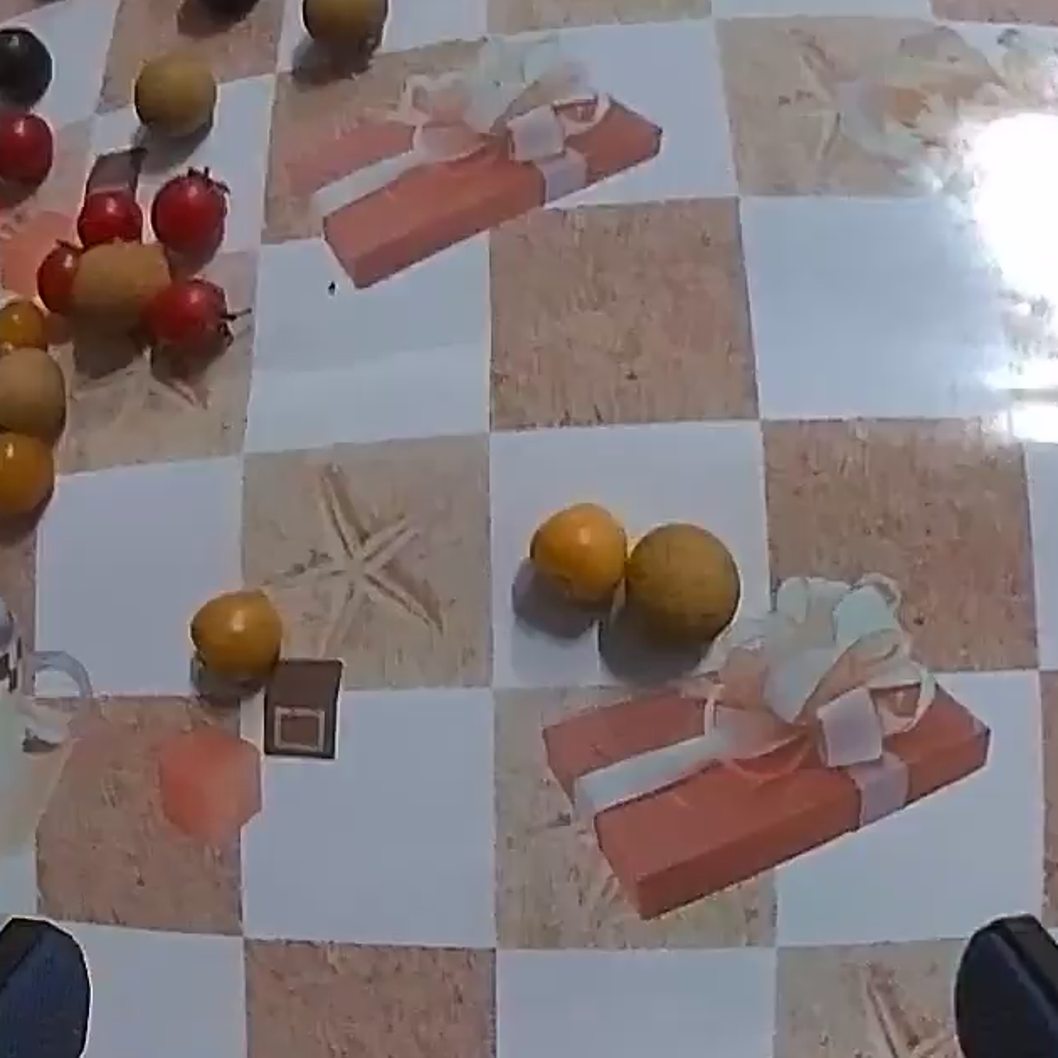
If the picture were rotated 90 degrees to the right, would the red cherry tomato at (192,204) sit below or above the tan round fruit at (678,569)?
a: below
b: above
b

To increase the gap between the red cherry tomato at (192,204) and the tan round fruit at (678,569) by moving only the red cherry tomato at (192,204), do I sweep it right or left in the image?
a: left
b: right
a

